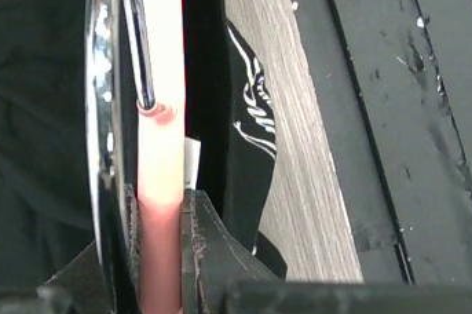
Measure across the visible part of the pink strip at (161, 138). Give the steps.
True size: about 1.1 cm
Edges: (139, 138), (183, 138)
Apparent size = 183 - 139 = 44 px
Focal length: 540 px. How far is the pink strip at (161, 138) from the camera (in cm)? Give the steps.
Depth = focal length * true size / apparent size = 540 * 1.1 / 44 = 13.5 cm
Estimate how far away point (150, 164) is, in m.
0.128
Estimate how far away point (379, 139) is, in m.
0.417
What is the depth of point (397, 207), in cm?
41.1
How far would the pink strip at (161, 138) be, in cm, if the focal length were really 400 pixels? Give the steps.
Depth = focal length * true size / apparent size = 400 * 1.1 / 44 = 10.0 cm
